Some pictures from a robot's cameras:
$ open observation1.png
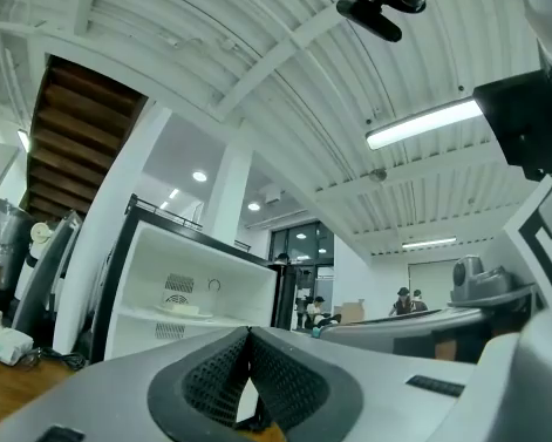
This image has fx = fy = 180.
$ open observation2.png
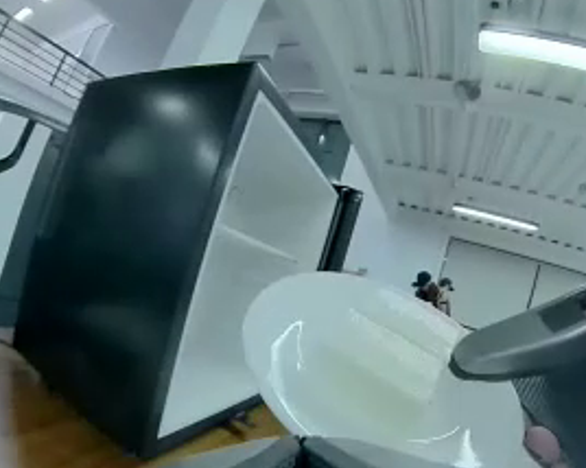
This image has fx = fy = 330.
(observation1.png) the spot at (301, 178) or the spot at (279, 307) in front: the spot at (279, 307)
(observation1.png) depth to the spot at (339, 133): 2.4 m
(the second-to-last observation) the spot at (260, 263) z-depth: 0.6 m
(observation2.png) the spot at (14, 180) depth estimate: 1.3 m
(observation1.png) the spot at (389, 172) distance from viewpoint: 2.8 m
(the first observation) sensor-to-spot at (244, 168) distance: 2.1 m
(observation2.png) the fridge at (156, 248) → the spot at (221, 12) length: 1.7 m
